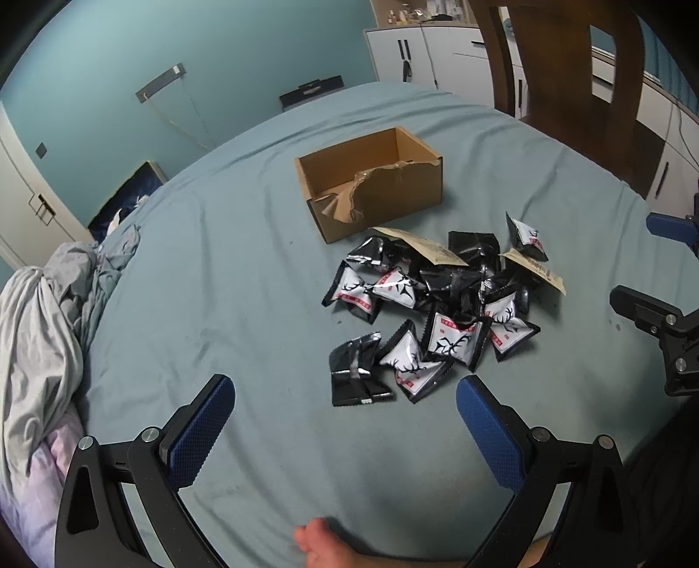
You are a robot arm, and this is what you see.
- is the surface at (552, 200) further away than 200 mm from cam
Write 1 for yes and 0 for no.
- 1
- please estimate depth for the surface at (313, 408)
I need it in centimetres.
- about 24.1 cm
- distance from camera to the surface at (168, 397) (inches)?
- about 10.9 in
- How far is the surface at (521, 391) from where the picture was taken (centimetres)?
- about 20.2 cm
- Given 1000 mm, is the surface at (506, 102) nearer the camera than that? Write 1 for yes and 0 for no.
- 1
